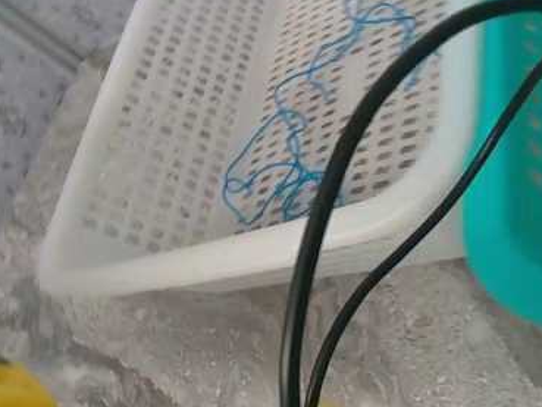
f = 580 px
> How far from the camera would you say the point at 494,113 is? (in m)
0.167 m
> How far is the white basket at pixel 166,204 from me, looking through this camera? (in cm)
38.3 cm
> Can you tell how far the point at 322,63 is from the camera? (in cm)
40.5 cm
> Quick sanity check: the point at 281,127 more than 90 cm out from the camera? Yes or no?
no
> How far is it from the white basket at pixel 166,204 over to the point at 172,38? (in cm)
12.7 cm
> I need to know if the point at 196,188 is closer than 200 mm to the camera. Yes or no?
no
